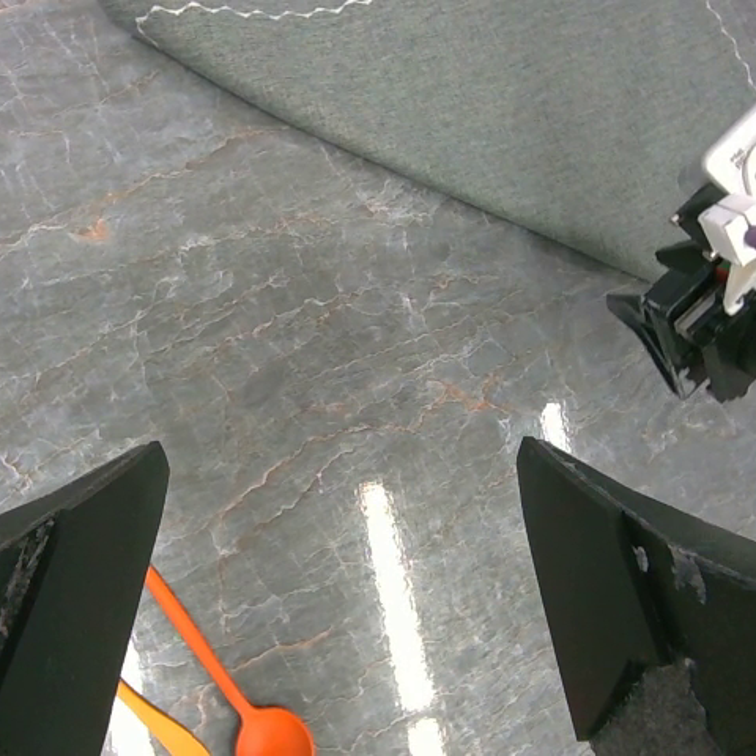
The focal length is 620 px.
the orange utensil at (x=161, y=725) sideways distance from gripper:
3.9 in left
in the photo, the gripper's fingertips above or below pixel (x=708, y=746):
above
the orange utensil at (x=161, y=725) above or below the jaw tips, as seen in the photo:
below
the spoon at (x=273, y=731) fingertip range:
10.3 in
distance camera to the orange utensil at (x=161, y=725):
13.0 in
